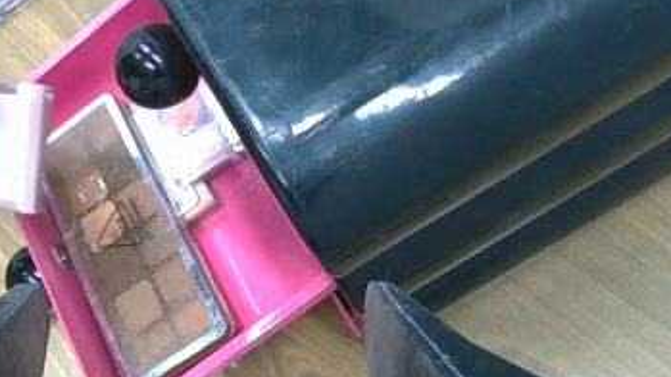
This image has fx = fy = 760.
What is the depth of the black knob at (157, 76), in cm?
25.9
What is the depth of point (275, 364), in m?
0.372
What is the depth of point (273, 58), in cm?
21.4
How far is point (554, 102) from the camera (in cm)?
20.6
